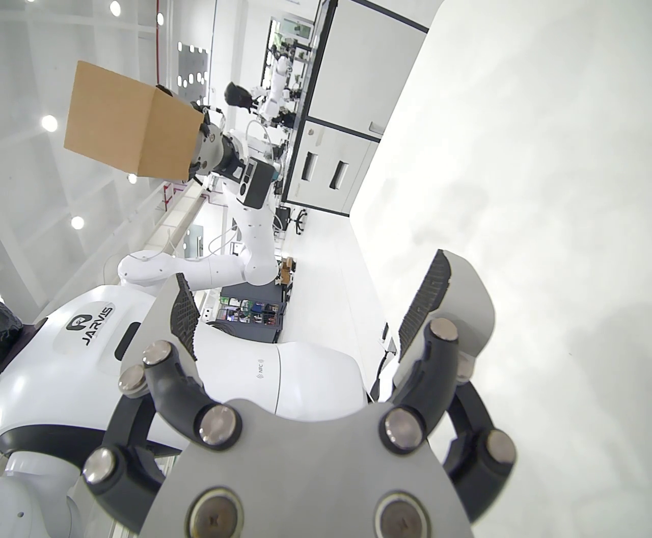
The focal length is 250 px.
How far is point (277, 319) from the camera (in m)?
5.07
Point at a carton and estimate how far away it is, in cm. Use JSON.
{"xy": [127, 128], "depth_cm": 21.6}
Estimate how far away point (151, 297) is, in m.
0.48
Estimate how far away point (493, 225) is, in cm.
31.0
